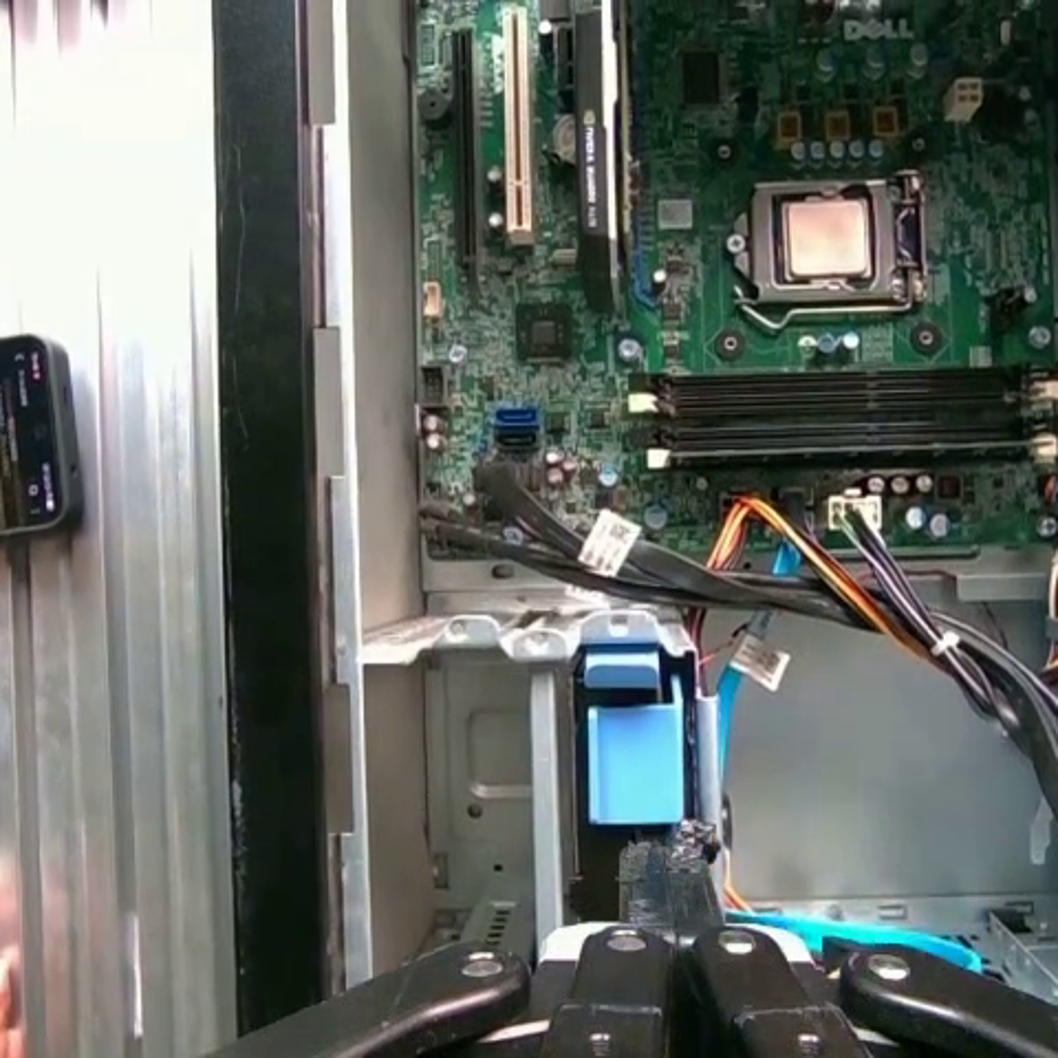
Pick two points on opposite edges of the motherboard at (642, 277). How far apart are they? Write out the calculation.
Real size ≈ 24.5 cm
Edges: (419, 277), (1052, 277)
Size in the image = 1052 - 419 = 633 px
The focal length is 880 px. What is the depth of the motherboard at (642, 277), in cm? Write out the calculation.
Distance = focal length × real size / size in the image = 880 × 24.5 / 633 = 34.1 cm
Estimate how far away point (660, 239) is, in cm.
33.8
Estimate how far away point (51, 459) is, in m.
0.345
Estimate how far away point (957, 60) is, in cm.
33.4
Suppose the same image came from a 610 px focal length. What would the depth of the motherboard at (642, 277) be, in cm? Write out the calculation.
Distance = focal length × real size / size in the image = 610 × 24.5 / 633 = 23.6 cm
